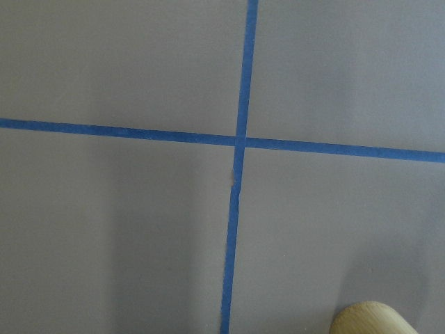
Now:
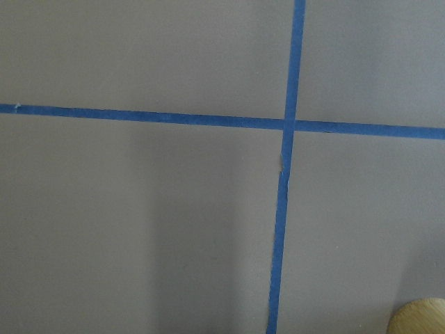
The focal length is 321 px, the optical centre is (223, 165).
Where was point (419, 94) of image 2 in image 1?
[356, 116]
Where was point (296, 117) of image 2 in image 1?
[247, 135]
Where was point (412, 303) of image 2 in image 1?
[351, 307]
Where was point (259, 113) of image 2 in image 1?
[212, 130]
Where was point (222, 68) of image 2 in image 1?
[178, 86]
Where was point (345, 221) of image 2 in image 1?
[291, 232]
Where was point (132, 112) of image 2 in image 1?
[89, 126]
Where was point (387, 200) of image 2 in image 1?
[329, 212]
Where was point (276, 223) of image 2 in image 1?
[228, 233]
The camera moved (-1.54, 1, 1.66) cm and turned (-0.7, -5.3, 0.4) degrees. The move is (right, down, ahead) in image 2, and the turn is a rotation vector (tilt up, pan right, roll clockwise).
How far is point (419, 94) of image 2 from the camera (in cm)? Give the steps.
Match in image 1: (356, 116)
Lens distortion: small
Corrected for the turn = (356, 116) rotated by (0.7, 5.3, -0.4) degrees = (392, 109)
Shift in x = 392 - 419 = -27 px
Pixels from centre = 392 - 223 = 169 px
Depth = (focal length · move right - pixels from centre · move ahead) / shift = (321 · (-1.54) - 169 · 1.66) / (-27) = (-494.34 - 280.54) / (-27) = -774.88 / (-27) = 28.7 cm
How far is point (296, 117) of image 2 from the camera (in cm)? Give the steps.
Match in image 1: (247, 135)
Lens distortion: small
Corrected for the turn = (247, 135) rotated by (0.7, 5.3, -0.4) degrees = (277, 130)
Shift in x = 277 - 296 = -19 px
Pixels from centre = 277 - 223 = 54 px
Depth = (focal length · move right - pixels from centre · move ahead) / shift = (321 · (-1.54) - 54 · 1.66) / (-19) = (-494.34 - 89.64) / (-19) = -583.98 / (-19) = 30.7 cm
